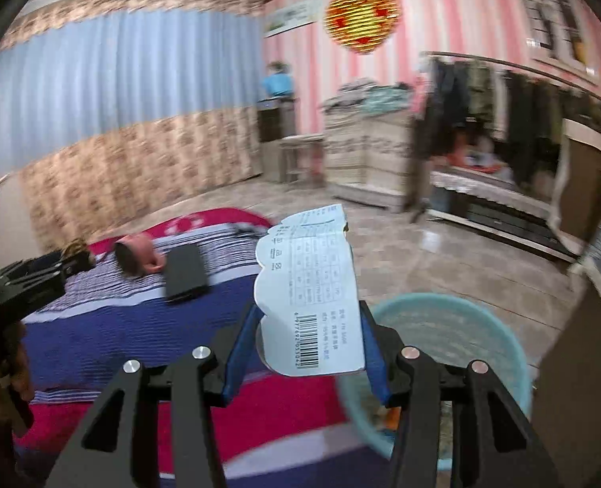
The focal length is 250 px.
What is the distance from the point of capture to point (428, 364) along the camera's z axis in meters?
0.066

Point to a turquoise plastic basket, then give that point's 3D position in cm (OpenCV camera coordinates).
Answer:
[498,331], at (27.4, 12.2, 24.0)

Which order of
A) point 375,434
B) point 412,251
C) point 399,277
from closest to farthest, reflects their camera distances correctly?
point 375,434 → point 399,277 → point 412,251

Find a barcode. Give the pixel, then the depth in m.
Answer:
(308, 341), 0.103 m

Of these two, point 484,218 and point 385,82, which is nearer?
point 484,218

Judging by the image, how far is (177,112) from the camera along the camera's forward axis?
2052 mm

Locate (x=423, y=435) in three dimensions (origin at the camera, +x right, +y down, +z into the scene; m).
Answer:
(0.030, 0.047, 0.040)

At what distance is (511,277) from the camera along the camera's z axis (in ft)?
3.401

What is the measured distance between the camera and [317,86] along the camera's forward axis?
228.4cm

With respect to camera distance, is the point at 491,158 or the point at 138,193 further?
the point at 138,193

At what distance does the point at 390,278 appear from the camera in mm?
1155

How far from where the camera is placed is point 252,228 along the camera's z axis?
524mm

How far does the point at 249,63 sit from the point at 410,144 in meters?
2.206

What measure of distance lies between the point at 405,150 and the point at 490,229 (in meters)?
0.876

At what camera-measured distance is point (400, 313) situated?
1.070 ft

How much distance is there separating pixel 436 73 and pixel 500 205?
3.389 feet

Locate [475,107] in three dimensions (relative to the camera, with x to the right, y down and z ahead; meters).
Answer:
(1.135, -0.887, 1.109)

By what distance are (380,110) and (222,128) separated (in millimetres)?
1785

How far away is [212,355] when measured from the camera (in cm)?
7.2
